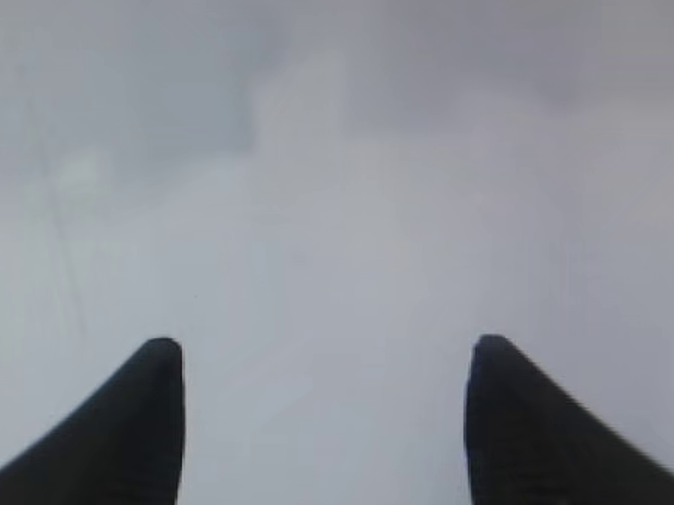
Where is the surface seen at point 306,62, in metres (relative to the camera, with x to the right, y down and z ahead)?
(-0.008, -0.051, 0.197)

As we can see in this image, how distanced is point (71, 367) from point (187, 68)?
0.090 metres

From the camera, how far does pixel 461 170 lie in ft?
0.702

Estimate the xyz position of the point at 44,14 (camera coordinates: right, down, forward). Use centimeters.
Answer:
(-7.4, -6.0, 18.1)

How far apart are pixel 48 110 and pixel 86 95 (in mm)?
10

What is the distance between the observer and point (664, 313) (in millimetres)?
241

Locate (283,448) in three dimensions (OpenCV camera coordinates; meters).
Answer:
(-0.016, 0.059, 0.231)

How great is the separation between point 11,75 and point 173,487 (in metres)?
0.122

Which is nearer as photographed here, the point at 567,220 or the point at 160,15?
the point at 160,15

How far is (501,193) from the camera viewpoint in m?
0.218

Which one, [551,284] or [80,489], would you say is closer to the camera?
[80,489]

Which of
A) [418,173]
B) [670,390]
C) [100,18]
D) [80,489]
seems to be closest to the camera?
[80,489]

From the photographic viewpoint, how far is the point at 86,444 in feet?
0.284

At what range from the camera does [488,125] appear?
0.211 m

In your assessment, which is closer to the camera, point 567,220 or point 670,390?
point 567,220

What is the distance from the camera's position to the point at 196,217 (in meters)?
0.204

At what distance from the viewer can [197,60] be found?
191mm

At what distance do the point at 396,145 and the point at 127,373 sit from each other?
0.403ft

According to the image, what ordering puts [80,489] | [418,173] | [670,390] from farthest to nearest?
1. [670,390]
2. [418,173]
3. [80,489]

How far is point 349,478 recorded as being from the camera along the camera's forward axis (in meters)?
0.238

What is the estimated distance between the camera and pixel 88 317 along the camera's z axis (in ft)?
0.680

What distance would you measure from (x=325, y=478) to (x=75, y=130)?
0.423ft

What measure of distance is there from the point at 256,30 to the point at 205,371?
0.099 meters
